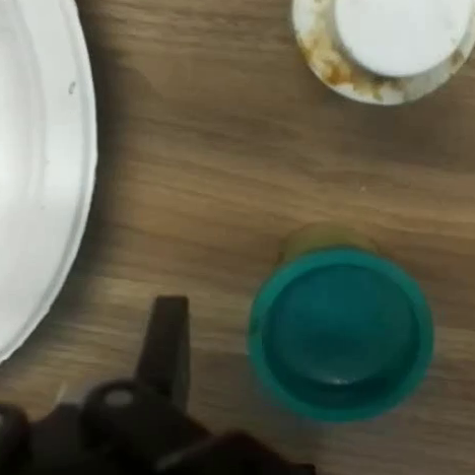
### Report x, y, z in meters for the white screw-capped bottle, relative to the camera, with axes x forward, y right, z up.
(0.141, 0.029, 0.041)

